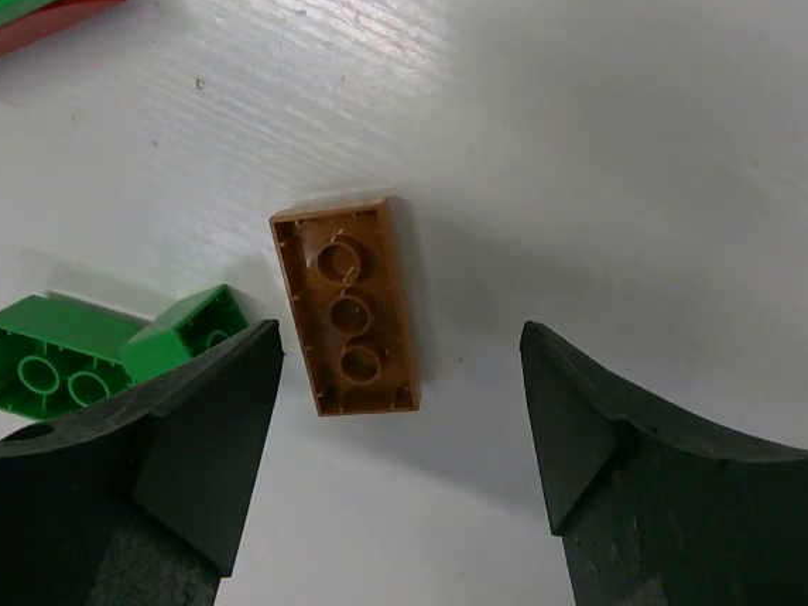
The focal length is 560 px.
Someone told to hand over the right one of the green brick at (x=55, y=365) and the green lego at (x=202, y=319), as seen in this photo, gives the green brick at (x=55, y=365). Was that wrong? yes
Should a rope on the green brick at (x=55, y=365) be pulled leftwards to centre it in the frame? no
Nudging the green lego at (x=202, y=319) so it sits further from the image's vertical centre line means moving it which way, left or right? left
